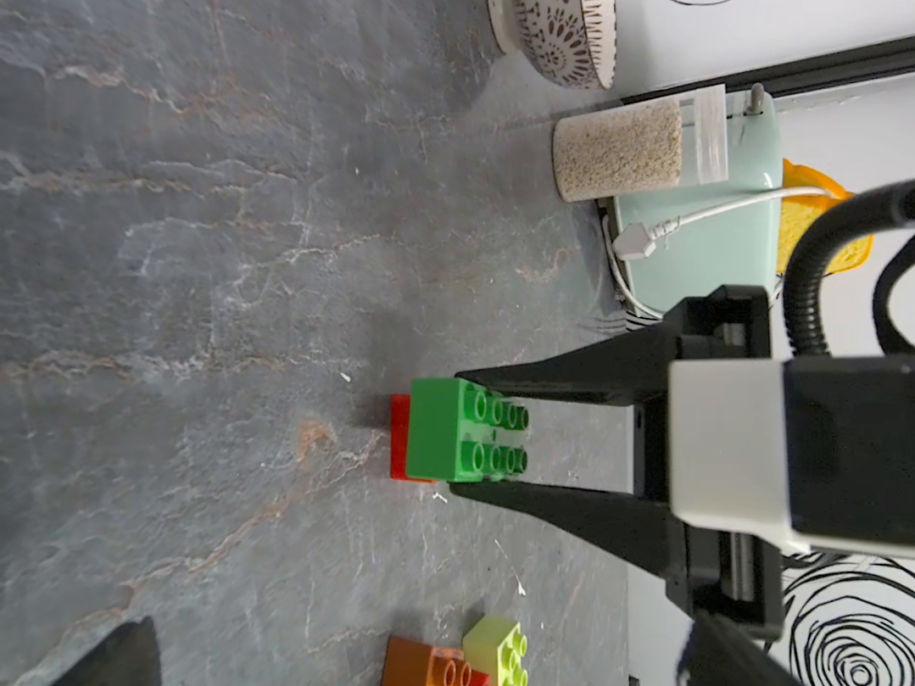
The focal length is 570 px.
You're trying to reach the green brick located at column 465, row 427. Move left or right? right
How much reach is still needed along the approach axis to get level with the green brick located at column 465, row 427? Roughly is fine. ~0.09 m
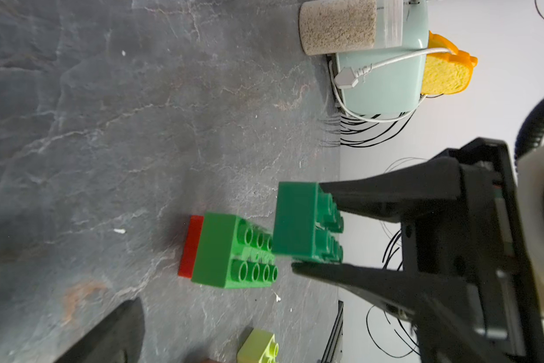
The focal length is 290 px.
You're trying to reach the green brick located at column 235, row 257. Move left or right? left
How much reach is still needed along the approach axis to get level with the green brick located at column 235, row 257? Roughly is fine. ~0.04 m
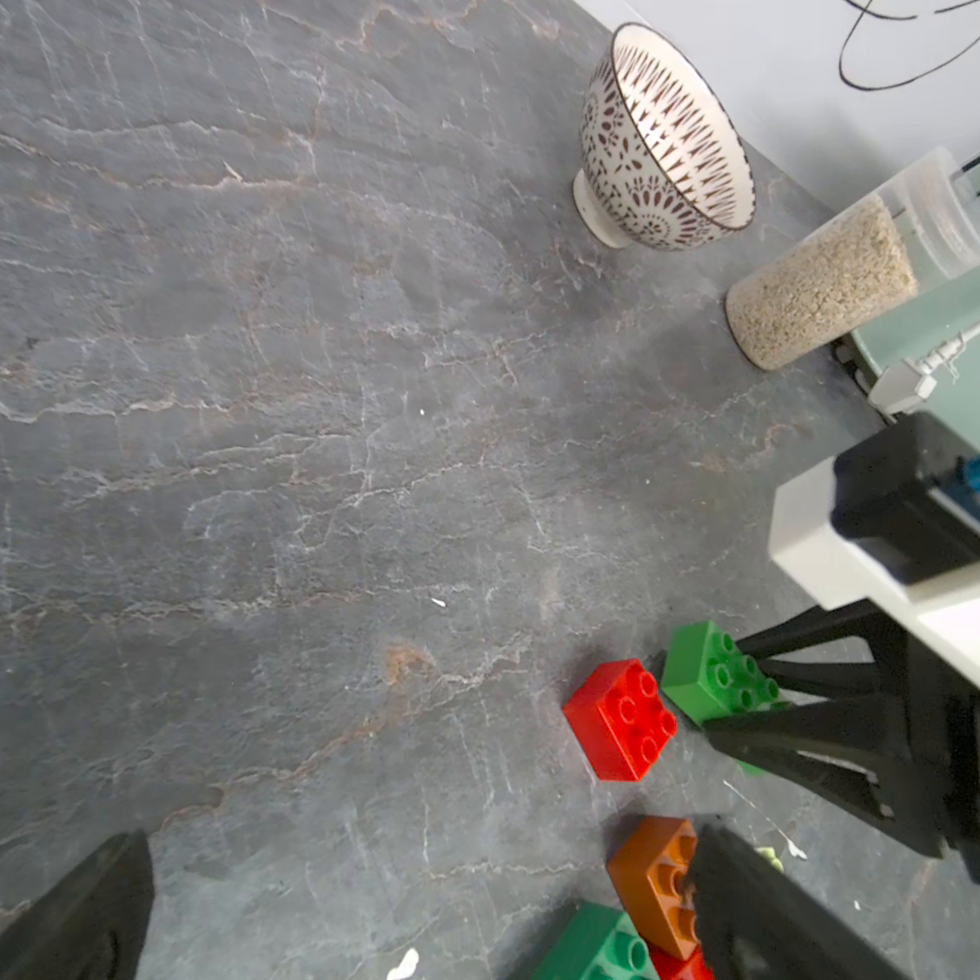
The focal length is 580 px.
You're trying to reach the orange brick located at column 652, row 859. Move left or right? right
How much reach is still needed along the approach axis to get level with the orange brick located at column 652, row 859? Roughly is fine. ~0.08 m
